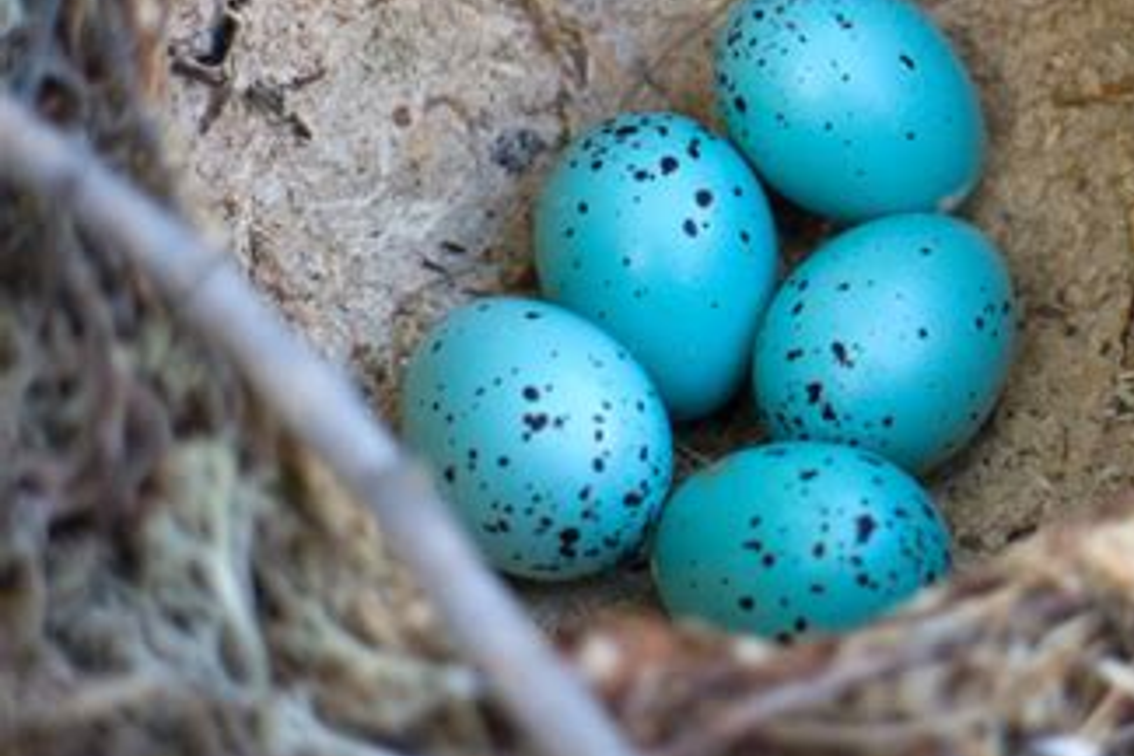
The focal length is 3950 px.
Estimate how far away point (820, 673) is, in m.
0.260
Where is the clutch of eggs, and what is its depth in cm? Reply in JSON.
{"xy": [733, 323], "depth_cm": 32.8}
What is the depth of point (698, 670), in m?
0.258
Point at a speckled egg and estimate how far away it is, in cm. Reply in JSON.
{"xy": [663, 250], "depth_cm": 32.3}
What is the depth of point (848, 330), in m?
0.321
